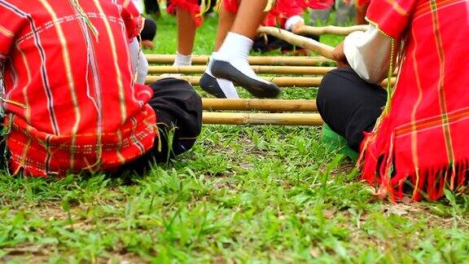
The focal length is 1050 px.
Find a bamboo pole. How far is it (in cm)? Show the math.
Position in the image: (275, 81)
Opposite edges: (148, 78), (392, 83)
Size in pixels = √((392 − 148)² + (83 − 78)²) = 244 px
True size ≈ 86.8 cm
Depth = focal length × true size / size in pixels = 1050 × 86.8 / 244 = 373.5 cm
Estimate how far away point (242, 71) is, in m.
3.225
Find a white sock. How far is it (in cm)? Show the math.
Position in the image: (237, 54)
Opposite edges: (225, 37), (266, 82)
Size in pixels = √((266 − 225)² + (82 − 37)²) = 61 px
True size ≈ 18.8 cm
Depth = focal length × true size / size in pixels = 1050 × 18.8 / 61 = 323.6 cm
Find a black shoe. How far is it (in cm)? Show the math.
Position in the image: (244, 80)
Opposite edges: (212, 65), (278, 95)
Size in pixels = √((278 − 212)² + (95 − 65)²) = 72 px
True size ≈ 21.9 cm
Depth = focal length × true size / size in pixels = 1050 × 21.9 / 72 = 319.4 cm
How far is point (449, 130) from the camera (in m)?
2.554
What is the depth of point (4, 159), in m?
2.676
